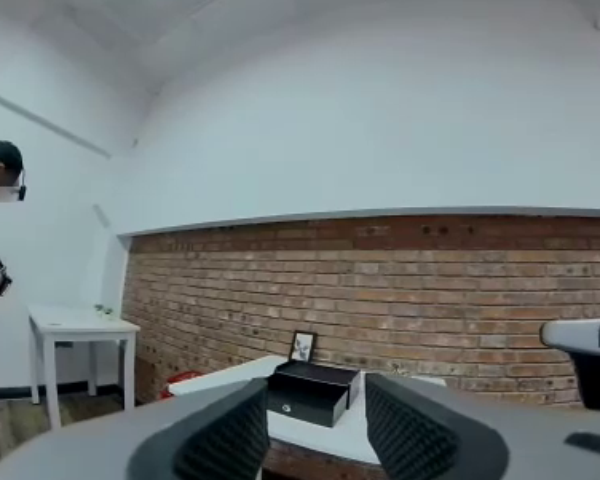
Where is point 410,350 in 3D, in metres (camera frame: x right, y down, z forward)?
(0.451, 0.450, 0.866)

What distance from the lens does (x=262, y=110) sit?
1392mm

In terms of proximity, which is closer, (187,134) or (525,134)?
(525,134)

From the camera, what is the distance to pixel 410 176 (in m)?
0.910

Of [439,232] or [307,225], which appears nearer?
[439,232]

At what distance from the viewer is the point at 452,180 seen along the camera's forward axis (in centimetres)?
83.3

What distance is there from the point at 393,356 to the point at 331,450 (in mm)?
609

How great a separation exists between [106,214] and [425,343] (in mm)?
2552

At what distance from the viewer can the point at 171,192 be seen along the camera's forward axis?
158.4 centimetres

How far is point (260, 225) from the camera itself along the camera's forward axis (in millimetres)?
1346

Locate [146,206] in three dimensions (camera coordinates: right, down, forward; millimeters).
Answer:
(-1192, -268, 1699)

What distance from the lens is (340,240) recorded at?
112.4cm

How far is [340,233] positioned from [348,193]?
209mm

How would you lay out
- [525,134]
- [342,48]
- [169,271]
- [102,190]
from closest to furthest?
[525,134]
[342,48]
[169,271]
[102,190]

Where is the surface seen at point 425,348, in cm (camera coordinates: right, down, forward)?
(50.4, 43.8, 84.3)

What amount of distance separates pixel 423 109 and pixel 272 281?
44.00 inches

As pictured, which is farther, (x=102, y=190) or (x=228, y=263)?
(x=102, y=190)

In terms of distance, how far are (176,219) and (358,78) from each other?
4.499 ft

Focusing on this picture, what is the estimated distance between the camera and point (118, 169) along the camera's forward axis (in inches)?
77.57

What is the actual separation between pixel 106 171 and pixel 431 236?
2.584 m

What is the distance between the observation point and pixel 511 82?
2.609 ft

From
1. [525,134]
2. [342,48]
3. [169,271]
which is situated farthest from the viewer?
[169,271]

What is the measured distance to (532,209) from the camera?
2.283 feet
